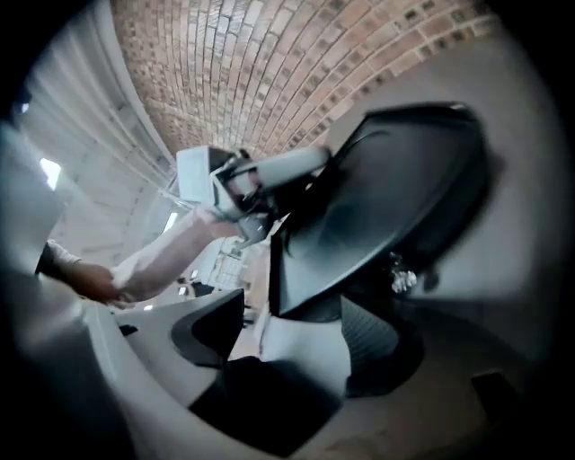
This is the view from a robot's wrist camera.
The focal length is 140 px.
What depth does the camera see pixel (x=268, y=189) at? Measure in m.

0.142

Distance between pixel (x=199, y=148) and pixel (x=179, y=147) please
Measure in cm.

212.9

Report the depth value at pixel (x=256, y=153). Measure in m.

1.069

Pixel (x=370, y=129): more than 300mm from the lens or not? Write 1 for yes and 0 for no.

0

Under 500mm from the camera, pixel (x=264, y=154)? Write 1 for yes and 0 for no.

0

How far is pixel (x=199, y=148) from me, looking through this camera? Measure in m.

0.118

